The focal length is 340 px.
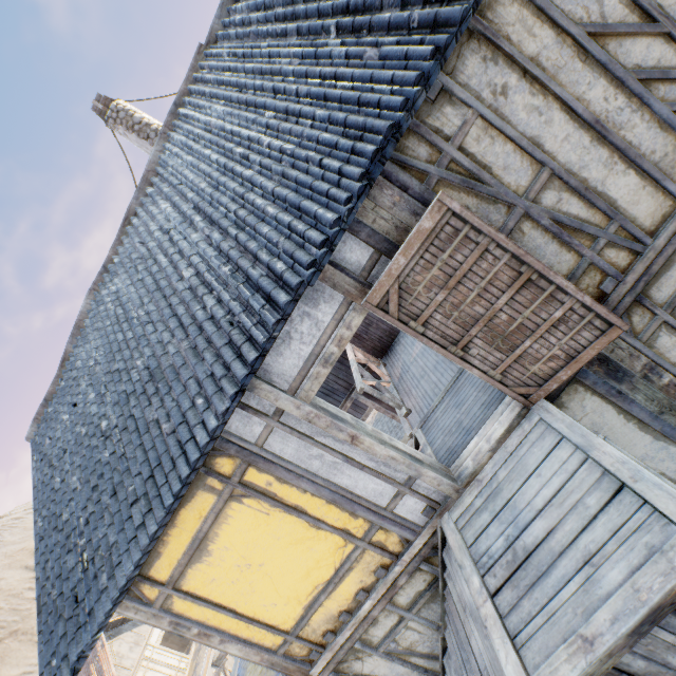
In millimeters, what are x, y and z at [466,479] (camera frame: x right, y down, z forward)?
(1506, 1655, 3967)

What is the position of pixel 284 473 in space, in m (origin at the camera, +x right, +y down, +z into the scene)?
(-0.61, 1.55, 3.86)

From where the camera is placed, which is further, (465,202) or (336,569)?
(336,569)

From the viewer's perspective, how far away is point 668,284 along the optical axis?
352 centimetres

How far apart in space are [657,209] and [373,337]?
625cm

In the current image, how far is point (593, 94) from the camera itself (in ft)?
9.91

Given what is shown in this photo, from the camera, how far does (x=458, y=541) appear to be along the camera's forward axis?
361cm

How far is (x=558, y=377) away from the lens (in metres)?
3.47

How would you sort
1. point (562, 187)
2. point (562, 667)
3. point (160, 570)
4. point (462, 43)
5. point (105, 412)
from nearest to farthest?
1. point (562, 667)
2. point (462, 43)
3. point (562, 187)
4. point (160, 570)
5. point (105, 412)

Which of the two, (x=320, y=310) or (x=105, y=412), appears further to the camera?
(x=105, y=412)

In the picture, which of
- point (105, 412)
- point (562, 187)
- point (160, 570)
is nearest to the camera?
point (562, 187)

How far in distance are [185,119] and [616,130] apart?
545 cm

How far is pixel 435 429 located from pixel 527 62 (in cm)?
450

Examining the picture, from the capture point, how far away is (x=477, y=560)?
3330 mm

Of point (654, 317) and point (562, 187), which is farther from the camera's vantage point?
point (654, 317)

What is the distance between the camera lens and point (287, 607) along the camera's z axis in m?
4.43

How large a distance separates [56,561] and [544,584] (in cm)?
583

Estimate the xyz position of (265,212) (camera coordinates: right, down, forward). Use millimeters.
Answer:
(-683, -1182, 3191)

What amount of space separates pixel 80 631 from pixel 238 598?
1.69 meters

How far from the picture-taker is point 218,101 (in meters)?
4.52

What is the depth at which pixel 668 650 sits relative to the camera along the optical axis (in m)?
2.29

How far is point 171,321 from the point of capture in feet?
12.9

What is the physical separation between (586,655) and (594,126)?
4.15m
